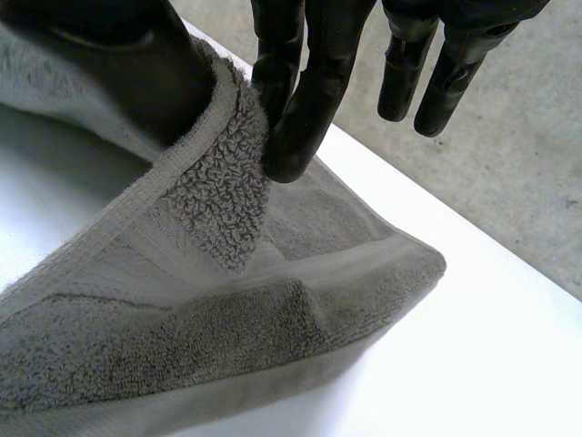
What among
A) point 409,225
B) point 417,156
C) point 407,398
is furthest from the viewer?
point 417,156

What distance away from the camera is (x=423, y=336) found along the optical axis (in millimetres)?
309

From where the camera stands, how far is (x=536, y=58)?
496 mm

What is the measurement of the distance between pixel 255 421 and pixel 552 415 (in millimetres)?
291

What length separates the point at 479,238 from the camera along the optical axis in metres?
0.552

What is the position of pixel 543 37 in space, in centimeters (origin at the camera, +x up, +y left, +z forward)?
(24.4, -35.1, 48.8)

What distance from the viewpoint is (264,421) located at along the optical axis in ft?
0.585

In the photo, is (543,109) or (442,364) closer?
(442,364)

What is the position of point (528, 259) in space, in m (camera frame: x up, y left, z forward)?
(-0.068, -0.375, 0.553)

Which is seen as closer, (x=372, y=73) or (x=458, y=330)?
(x=458, y=330)

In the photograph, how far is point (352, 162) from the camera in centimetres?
56.9

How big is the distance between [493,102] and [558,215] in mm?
192

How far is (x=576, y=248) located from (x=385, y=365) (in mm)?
435

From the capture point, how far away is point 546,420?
30.2 cm

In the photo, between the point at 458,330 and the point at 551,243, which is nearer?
the point at 458,330

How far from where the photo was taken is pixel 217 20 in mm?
808

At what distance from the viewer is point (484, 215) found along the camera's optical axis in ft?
1.895

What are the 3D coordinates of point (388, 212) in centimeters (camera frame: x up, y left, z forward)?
(0.4, -13.4, 47.7)

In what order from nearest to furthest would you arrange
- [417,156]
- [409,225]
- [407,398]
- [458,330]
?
[407,398] → [458,330] → [409,225] → [417,156]

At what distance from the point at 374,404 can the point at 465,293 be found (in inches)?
8.47

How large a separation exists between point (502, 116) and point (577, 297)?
291 mm

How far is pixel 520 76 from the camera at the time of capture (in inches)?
20.14

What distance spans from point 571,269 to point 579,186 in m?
0.124
